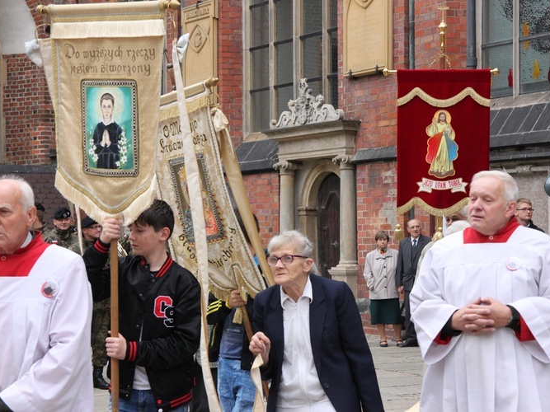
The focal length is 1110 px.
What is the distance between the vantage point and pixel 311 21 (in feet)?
59.7

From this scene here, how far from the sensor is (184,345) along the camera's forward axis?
5.47m

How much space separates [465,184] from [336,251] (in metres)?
7.97

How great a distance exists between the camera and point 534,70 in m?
14.4

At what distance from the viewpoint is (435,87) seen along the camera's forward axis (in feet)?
31.2

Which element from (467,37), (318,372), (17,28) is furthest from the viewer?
(17,28)

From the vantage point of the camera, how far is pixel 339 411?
209 inches

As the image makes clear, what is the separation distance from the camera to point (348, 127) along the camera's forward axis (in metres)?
16.3

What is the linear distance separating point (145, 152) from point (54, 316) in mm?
1460

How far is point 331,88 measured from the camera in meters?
17.6

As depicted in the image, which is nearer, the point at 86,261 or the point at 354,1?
the point at 86,261

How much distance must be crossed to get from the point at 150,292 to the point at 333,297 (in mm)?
907

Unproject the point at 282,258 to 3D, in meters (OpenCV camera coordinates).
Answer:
(0.04, 0.26, 5.49)

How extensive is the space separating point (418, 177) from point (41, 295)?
17.6ft

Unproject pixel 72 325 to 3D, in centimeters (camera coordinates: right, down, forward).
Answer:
(-86, 51, 474)

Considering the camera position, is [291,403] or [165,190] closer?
[291,403]

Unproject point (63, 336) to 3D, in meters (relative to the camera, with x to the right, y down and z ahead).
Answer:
(-0.89, 0.55, 4.71)

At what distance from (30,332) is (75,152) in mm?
1567

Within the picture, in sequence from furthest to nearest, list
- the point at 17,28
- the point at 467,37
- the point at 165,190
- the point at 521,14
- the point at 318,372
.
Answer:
the point at 17,28
the point at 521,14
the point at 467,37
the point at 165,190
the point at 318,372

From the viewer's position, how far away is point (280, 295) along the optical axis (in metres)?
5.57

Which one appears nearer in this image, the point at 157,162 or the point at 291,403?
the point at 291,403

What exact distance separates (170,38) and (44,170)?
3997mm

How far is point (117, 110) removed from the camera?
19.7 ft
